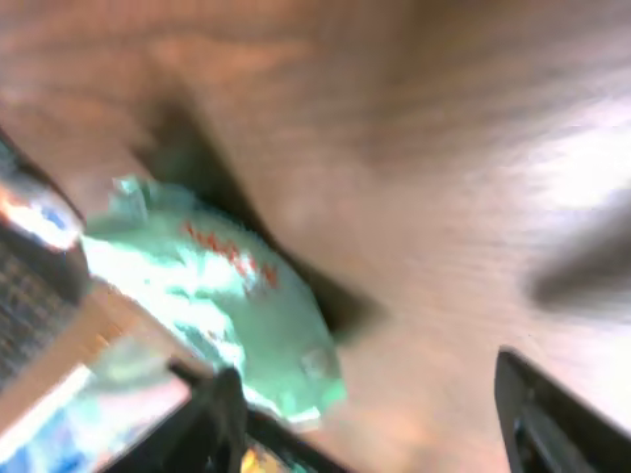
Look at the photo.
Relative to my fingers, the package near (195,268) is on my left.
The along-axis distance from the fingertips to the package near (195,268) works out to 2 inches.
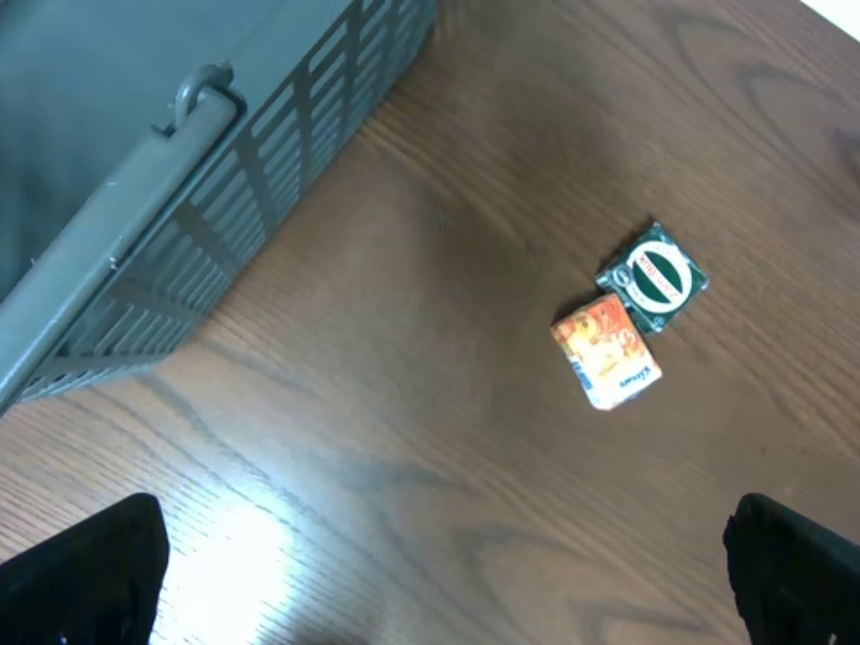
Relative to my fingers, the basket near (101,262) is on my left.
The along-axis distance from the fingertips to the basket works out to 3 inches.
